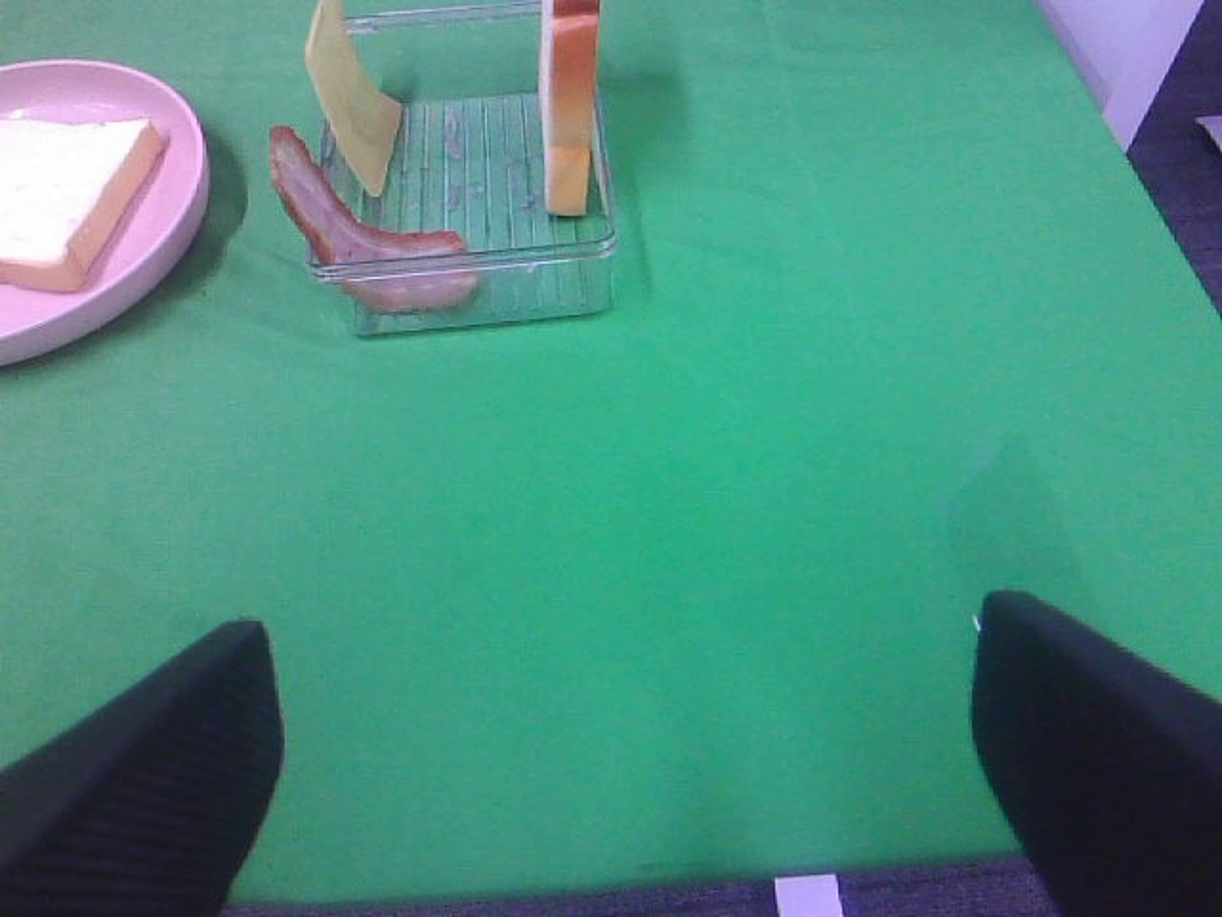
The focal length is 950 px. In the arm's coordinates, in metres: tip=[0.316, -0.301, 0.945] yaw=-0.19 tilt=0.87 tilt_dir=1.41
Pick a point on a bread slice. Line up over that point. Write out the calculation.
Bread slice: at (562, 142)
Spot straight below the gripper: (619, 842)
Error right in the image ≈ -0.023 m
Error up in the image ≈ 0.297 m
Image right, in the arm's axes = (cos(yaw), sin(yaw)) = (cos(-0.19), sin(-0.19)) = (0.982, -0.189)
Image up, in the arm's axes = (-sin(yaw), cos(yaw)) = (0.189, 0.982)
Move = error right · image right + error up · image up = -0.023 · (0.982, -0.189) + 0.297 · (0.189, 0.982) = (0.034, 0.296) m
New position = tip + move = (0.316, -0.301) + (0.034, 0.296) = (0.350, -0.005) m
Distance to move = √(0.034² + 0.296²) = 0.298 m
Already lined up (within 0.02 m)? 0.298 ≥ 0.02, so no
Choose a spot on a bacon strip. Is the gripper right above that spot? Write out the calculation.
Bacon strip: at (340, 239)
Spot straight below the gripper: (619, 842)
Error right in the image ≈ -0.119 m
Error up in the image ≈ 0.243 m
Image right, in the arm's axes = (cos(yaw), sin(yaw)) = (cos(-0.19), sin(-0.19)) = (0.982, -0.189)
Image up, in the arm's axes = (-sin(yaw), cos(yaw)) = (0.189, 0.982)
Move = error right · image right + error up · image up = -0.119 · (0.982, -0.189) + 0.243 · (0.189, 0.982) = (-0.071, 0.261) m
New position = tip + move = (0.316, -0.301) + (-0.071, 0.261) = (0.245, -0.040) m
Distance to move = √((-0.071)² + 0.261²) = 0.270 m
Lined up (within 0.02 m)? 0.270 ≥ 0.02, so no
